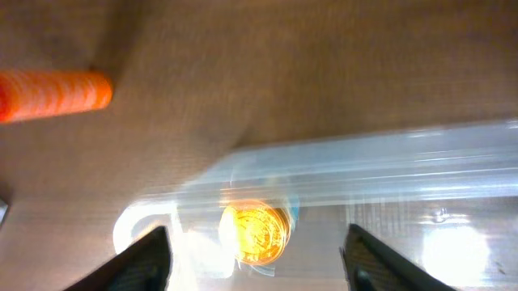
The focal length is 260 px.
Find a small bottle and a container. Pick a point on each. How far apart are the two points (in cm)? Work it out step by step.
Small bottle: at (40, 94), depth: about 15.3 cm
Container: at (419, 184), depth: about 17.3 cm
Offset in the image plane: about 24.1 cm
Depth offset = 17.3 - 15.3 = 2.0 cm
Total distance = sqrt(offset in the image plane^2 + depth offset^2) = sqrt(24.1^2 + 2.0^2) = 24.2 cm
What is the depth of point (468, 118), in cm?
15.7
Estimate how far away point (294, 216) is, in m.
0.197
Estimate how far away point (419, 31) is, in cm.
15.1
